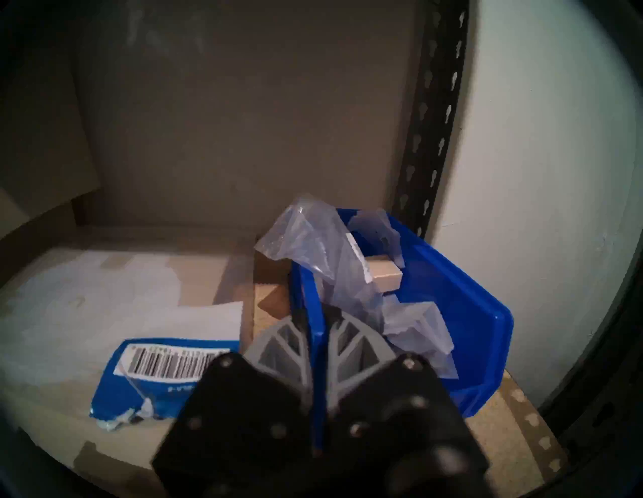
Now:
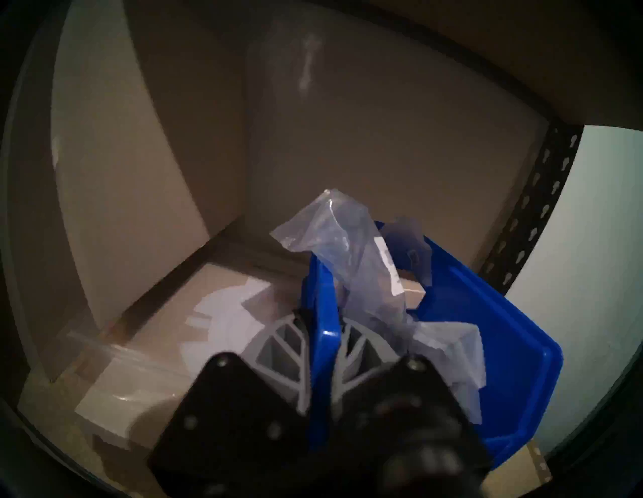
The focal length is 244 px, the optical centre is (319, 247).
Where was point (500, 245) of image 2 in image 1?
[407, 168]
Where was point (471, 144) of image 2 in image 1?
[333, 59]
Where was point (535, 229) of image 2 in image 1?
[442, 140]
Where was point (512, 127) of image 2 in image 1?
[379, 28]
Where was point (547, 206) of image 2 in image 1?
[449, 107]
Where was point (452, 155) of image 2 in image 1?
[315, 78]
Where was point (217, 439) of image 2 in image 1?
on the gripper
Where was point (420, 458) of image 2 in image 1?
on the gripper
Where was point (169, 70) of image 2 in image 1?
out of view
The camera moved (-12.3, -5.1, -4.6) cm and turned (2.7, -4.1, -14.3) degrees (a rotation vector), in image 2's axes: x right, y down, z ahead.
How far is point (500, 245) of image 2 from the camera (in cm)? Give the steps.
In image 1: (407, 168)
Lens distortion: too large to triangulate
Estimated depth: about 35.1 cm
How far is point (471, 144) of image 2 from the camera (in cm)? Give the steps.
In image 1: (333, 59)
Lens distortion: too large to triangulate
Estimated depth: about 31.2 cm
